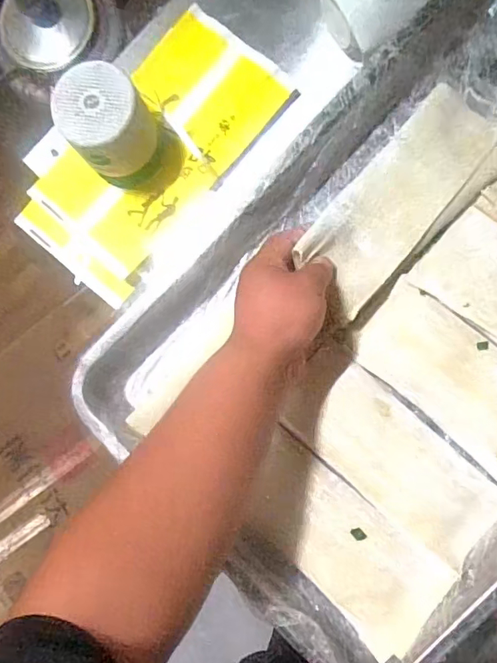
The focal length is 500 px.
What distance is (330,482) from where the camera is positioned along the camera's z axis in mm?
441

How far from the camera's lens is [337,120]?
453 mm

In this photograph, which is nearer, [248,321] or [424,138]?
[248,321]

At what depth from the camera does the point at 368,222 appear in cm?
45.6

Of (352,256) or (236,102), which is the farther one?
(236,102)

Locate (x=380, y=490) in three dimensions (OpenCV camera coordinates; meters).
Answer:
(0.113, 0.136, 0.417)

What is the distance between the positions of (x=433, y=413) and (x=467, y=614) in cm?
16.6

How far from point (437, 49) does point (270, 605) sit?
52.5 cm

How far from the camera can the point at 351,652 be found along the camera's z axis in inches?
16.40

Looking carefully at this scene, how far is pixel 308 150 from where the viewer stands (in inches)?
17.85

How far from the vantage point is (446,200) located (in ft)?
1.480

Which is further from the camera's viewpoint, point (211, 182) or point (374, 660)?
point (211, 182)

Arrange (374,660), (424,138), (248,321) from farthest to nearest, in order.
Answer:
(424,138), (374,660), (248,321)

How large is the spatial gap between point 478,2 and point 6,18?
1.855 feet

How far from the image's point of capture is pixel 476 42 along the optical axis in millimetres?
484

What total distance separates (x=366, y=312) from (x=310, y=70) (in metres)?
0.249

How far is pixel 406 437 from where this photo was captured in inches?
17.06

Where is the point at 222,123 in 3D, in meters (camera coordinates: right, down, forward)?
(-0.024, -0.200, 0.495)

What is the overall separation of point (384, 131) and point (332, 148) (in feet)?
0.189

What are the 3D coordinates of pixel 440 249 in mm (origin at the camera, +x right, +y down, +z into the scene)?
(174, -74, 455)

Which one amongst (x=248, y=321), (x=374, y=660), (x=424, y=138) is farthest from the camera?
(x=424, y=138)

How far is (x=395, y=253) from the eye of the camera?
44.7 centimetres

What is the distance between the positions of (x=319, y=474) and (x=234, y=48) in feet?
1.362
